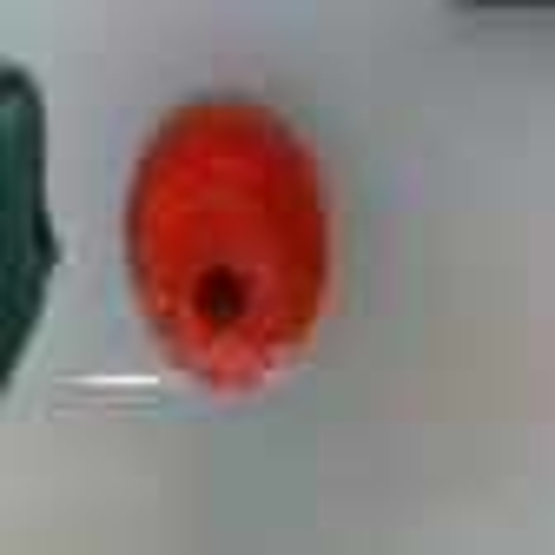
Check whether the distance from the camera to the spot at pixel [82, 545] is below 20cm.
no
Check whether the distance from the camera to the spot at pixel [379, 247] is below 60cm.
yes
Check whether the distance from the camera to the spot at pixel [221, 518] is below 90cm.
yes
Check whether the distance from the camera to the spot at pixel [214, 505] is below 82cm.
yes
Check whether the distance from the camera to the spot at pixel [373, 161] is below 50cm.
yes
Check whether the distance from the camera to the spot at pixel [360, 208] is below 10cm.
no
